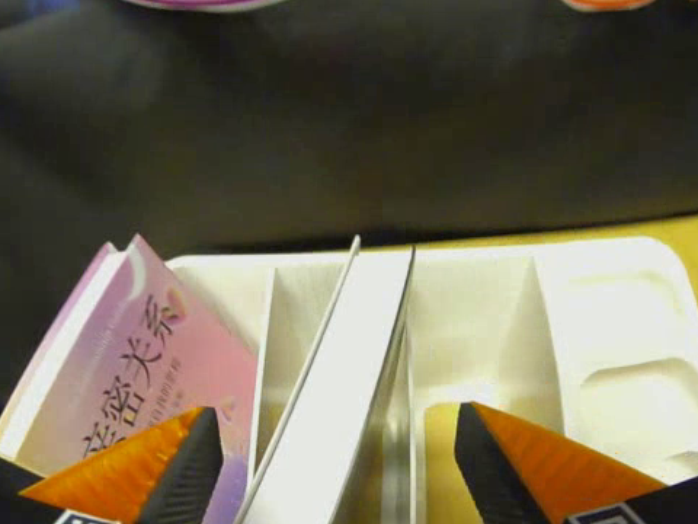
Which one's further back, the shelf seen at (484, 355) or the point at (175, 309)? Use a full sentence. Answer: Between the shelf seen at (484, 355) and the point at (175, 309), the greater distance from the camera belongs to the shelf seen at (484, 355).
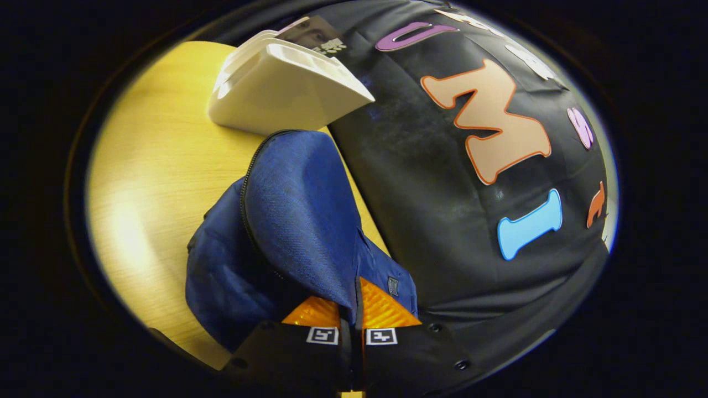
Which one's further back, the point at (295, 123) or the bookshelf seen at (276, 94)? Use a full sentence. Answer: Between the point at (295, 123) and the bookshelf seen at (276, 94), the greater distance from the camera belongs to the point at (295, 123).
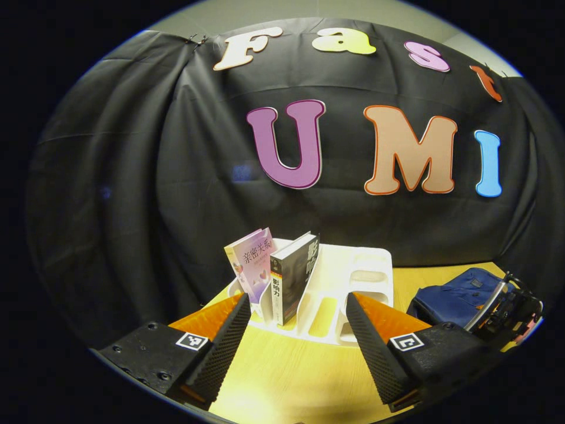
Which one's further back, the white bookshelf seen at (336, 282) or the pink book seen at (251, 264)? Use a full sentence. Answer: Between the white bookshelf seen at (336, 282) and the pink book seen at (251, 264), the greater distance from the camera belongs to the white bookshelf.
